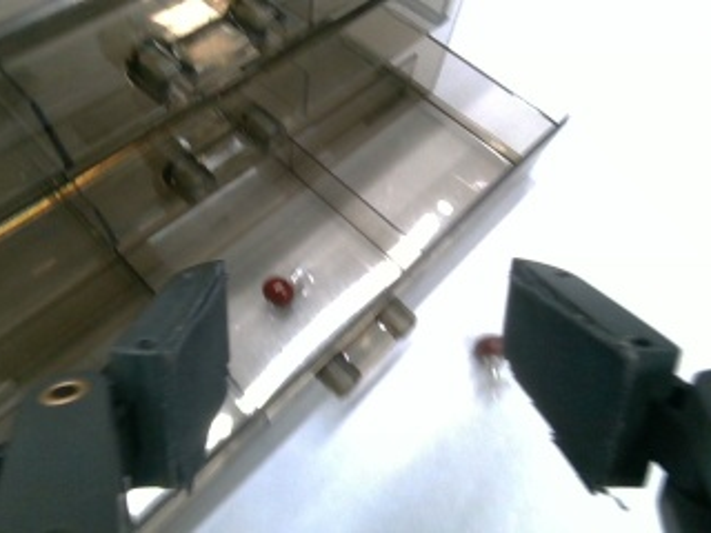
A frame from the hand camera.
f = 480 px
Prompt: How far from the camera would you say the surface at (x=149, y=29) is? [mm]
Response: I'd estimate 89 mm.

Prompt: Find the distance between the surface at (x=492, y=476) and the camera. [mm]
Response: Maybe 150 mm.

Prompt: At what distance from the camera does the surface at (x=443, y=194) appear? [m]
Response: The depth is 0.196 m.

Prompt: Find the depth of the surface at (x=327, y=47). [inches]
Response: It's roughly 5.5 in from the lens.

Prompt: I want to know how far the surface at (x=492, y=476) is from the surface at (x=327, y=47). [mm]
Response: Looks like 137 mm.

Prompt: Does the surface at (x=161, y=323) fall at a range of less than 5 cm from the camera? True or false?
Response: false

